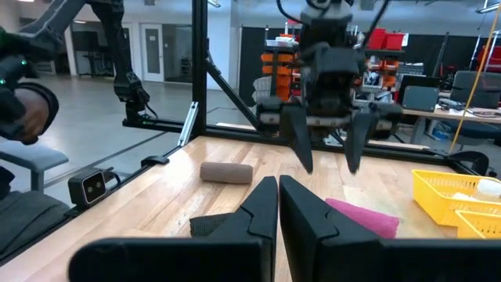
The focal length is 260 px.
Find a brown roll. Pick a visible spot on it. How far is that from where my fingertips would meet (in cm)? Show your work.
Where the fingertips would meet: at (276, 185), depth ≈ 10.9 cm
Brown roll: at (233, 173), depth ≈ 51.3 cm
Forward = object depth - fingertip depth = 51.3 - 10.9 = 40.4 cm
Right of the fingertips ≈ -4.6 cm
Down from the fingertips ≈ 4.5 cm
Distance = sqrt(forward^2 + right^2 + down^2) = sqrt(40.4^2 + (-4.6)^2 + 4.5^2) = 40.9 cm
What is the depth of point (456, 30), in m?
3.842
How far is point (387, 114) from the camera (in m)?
0.312
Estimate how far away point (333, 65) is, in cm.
29.4
